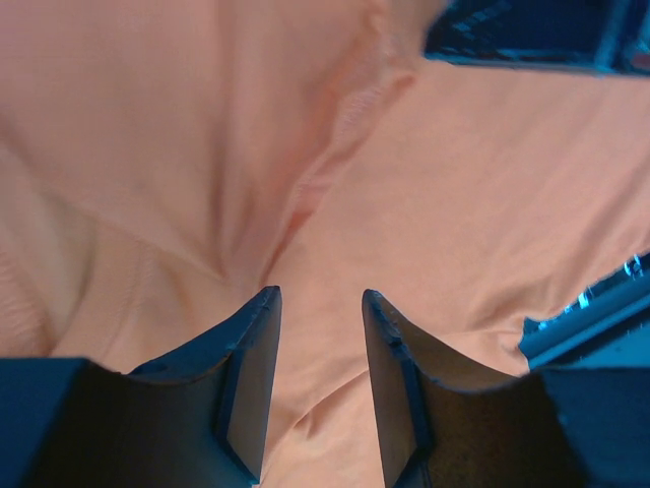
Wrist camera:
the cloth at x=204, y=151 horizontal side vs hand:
left
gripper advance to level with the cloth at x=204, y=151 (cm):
6
